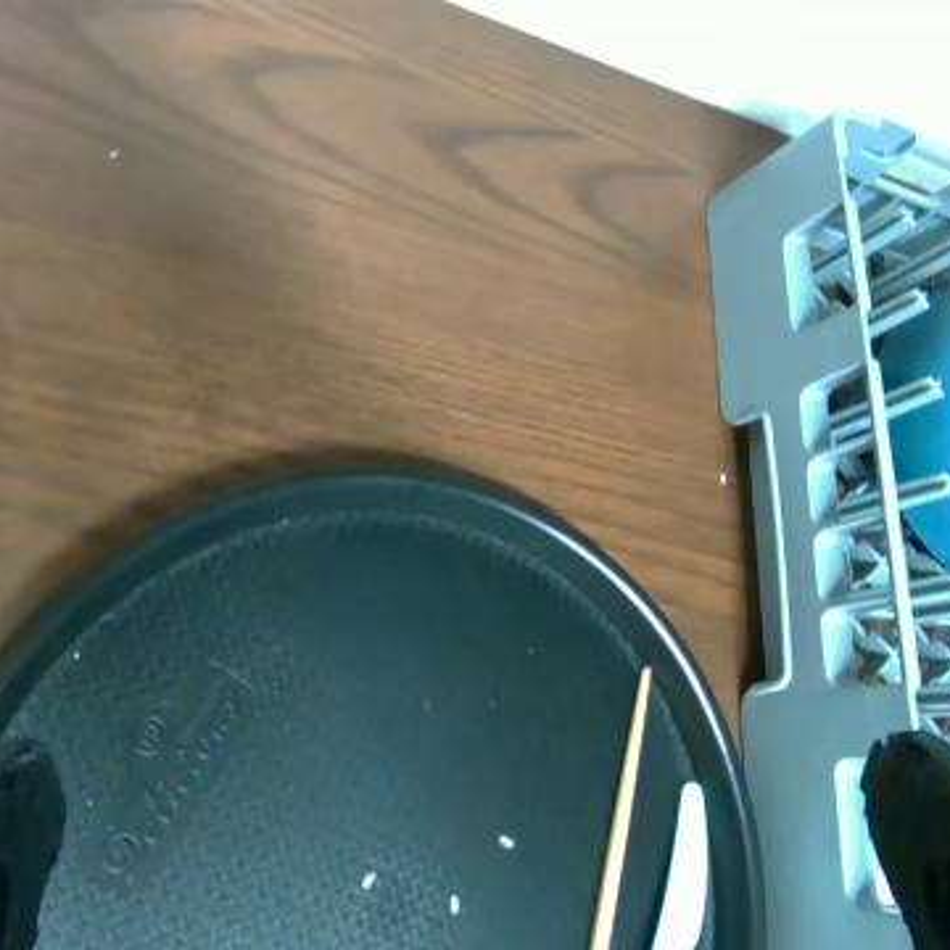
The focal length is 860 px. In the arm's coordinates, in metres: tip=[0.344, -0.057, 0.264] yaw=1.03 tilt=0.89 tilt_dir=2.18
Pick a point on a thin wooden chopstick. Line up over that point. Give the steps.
Thin wooden chopstick: pixel (639, 708)
Spot straight below the gripper: (146, 769)
Error right in the picture: about 0.226 m
Error up in the picture: about 0.031 m
Picture right, in the arm's axes = (cos(yaw), sin(yaw)) = (cos(1.03), sin(1.03)) = (0.515, 0.857)
Picture up, in the arm's axes = (-sin(yaw), cos(yaw)) = (-0.857, 0.515)
Move = error right * picture right + error up * picture up = 0.226 * (0.515, 0.857) + 0.031 * (-0.857, 0.515) = (0.090, 0.210) m
New position = tip + move = (0.344, -0.057) + (0.090, 0.210) = (0.434, 0.153) m
Distance to move = sqrt(0.090^2 + 0.210^2) = 0.228 m
Already lined up (within 0.02 m)? 0.228 >= 0.02, so no
